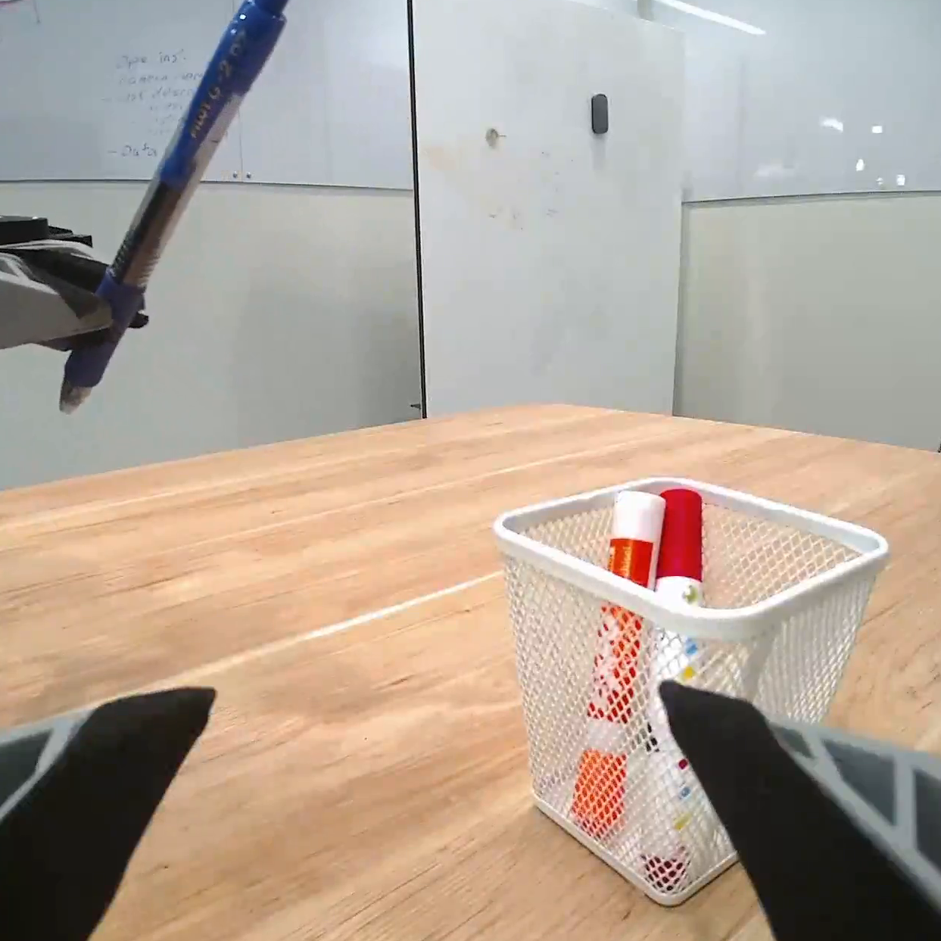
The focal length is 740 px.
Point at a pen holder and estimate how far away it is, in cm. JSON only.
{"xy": [615, 748], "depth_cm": 21.7}
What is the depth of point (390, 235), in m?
2.30
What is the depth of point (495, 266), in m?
2.25
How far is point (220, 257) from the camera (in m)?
2.01
